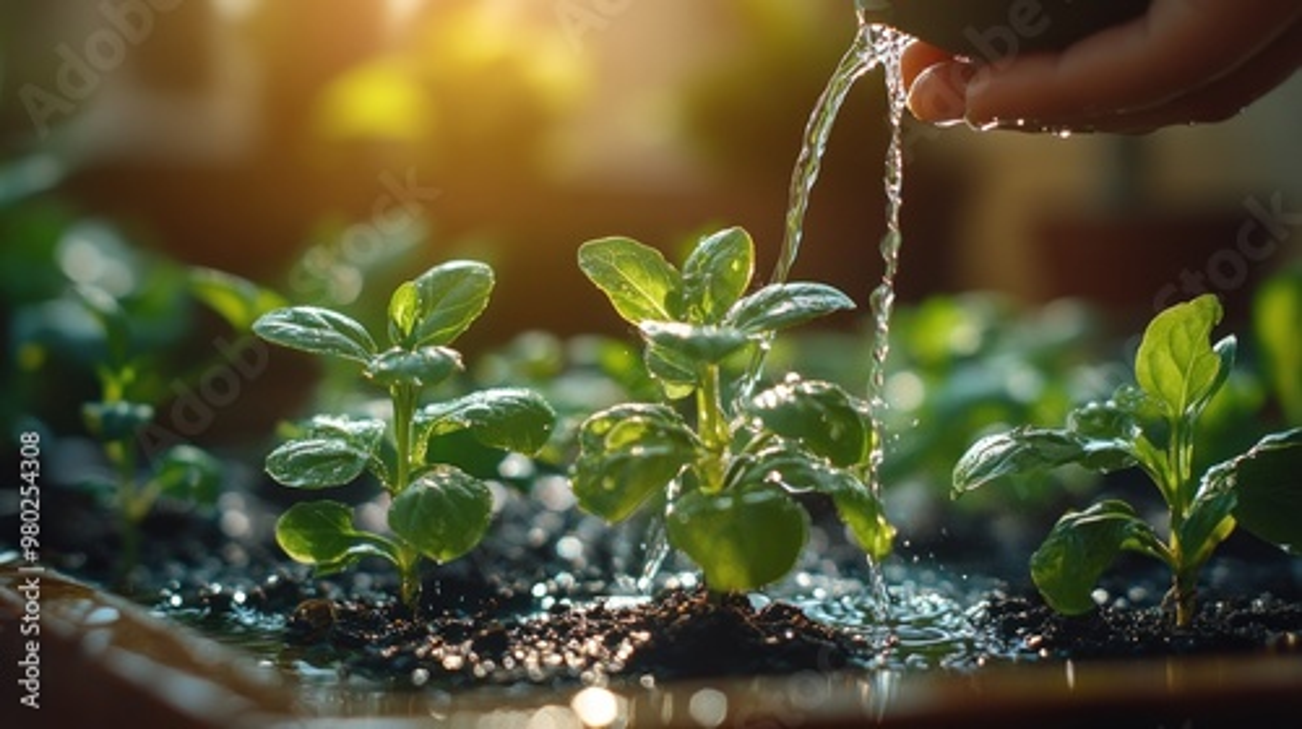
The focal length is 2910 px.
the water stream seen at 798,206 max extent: 181 millimetres
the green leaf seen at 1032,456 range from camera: 786 millimetres
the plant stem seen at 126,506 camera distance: 987 millimetres
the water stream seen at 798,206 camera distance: 876 millimetres
